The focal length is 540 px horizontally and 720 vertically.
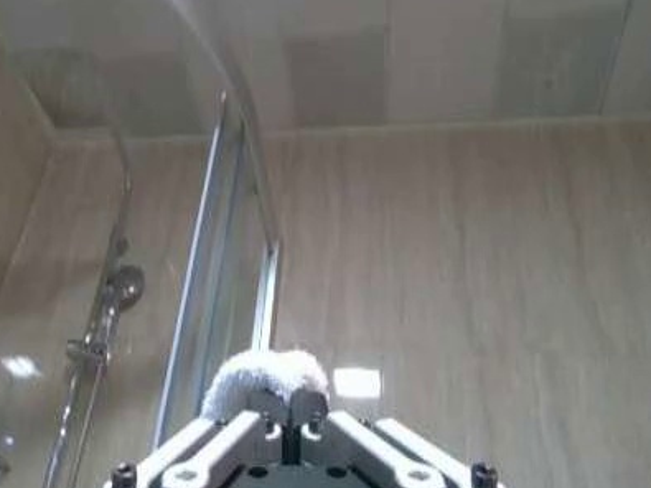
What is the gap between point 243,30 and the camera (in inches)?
60.01

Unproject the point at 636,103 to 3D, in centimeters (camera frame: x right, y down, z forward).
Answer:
(87.6, -30.2, 163.3)

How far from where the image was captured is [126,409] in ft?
4.420

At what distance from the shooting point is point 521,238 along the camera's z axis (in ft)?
4.944

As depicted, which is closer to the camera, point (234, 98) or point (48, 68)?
point (234, 98)

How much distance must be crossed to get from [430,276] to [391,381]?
10.08 inches

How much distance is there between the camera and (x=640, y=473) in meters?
1.214

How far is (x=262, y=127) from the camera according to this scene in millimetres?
1721

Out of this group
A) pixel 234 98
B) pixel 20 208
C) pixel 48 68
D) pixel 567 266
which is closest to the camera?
pixel 234 98

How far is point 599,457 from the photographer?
1231 mm

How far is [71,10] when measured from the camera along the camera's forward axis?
146.4cm

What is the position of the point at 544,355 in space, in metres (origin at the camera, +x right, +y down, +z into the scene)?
(0.513, 0.197, 1.348)

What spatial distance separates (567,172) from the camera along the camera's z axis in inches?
62.98

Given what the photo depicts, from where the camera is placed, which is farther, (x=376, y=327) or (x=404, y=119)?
(x=404, y=119)

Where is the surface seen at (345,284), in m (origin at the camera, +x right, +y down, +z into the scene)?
(0.048, 0.081, 1.476)

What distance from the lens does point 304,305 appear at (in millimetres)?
1457

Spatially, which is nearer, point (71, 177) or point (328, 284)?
point (328, 284)

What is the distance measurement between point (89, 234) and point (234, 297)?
1.831 feet

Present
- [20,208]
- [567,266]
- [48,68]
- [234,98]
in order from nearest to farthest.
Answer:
[234,98]
[48,68]
[567,266]
[20,208]

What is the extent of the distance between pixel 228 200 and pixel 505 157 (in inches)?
33.55

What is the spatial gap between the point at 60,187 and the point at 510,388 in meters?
1.429

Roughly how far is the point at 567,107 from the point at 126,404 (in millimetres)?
1399

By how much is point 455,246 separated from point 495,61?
0.411 metres
